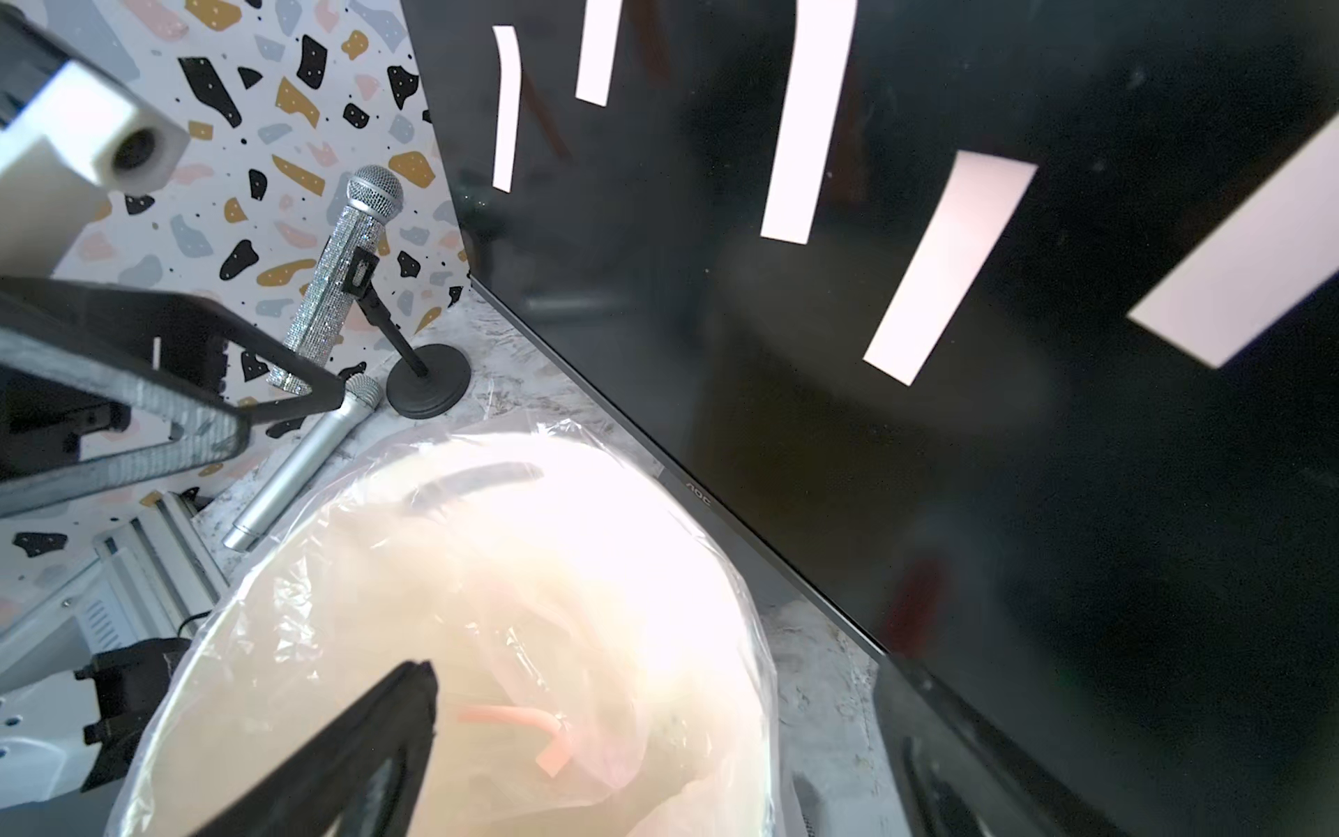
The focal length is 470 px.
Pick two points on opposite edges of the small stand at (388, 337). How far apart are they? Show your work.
Actual size ≈ 19.5 cm
Opposite edges: (342, 285), (450, 407)
Size in pixels = √((450 - 342)² + (407 - 285)²) = 163 px
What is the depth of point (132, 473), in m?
0.157
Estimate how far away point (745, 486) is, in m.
0.310
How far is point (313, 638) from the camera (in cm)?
24.6
